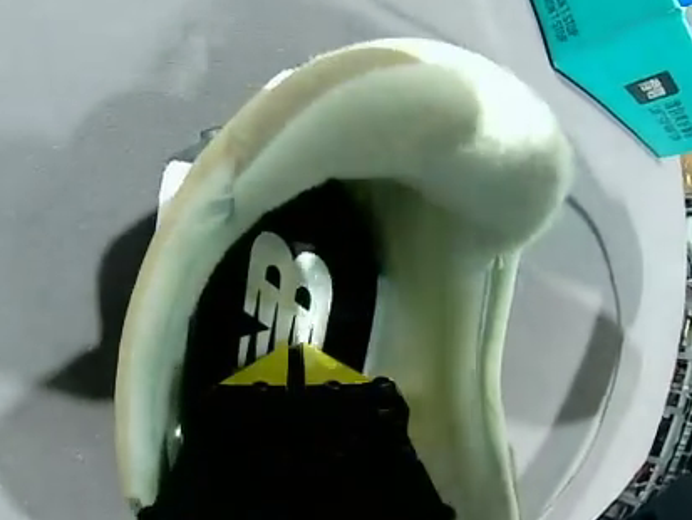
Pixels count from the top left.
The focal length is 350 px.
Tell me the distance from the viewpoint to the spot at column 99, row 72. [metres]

0.108

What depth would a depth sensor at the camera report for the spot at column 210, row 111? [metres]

0.130

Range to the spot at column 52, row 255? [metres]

0.105

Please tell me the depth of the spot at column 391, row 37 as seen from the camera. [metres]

0.167

